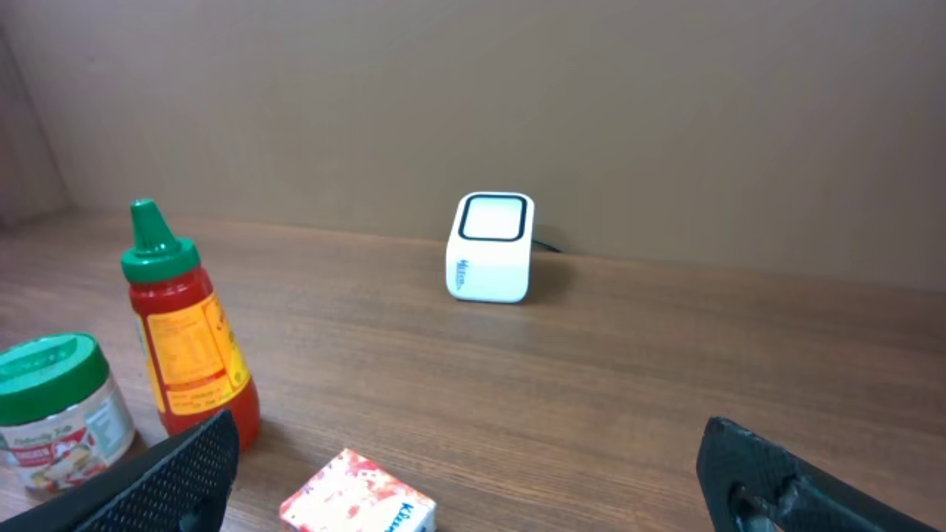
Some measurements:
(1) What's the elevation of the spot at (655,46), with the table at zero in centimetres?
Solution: ~25.2 cm
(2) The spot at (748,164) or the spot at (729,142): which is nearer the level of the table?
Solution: The spot at (748,164)
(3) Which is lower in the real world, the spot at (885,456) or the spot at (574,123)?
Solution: The spot at (885,456)
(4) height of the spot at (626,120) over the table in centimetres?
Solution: ~17.4 cm
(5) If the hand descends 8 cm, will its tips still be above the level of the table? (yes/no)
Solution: Yes
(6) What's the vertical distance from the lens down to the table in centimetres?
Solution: ~26.3 cm
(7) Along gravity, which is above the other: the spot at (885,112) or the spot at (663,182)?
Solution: The spot at (885,112)
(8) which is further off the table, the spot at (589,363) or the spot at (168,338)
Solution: The spot at (168,338)
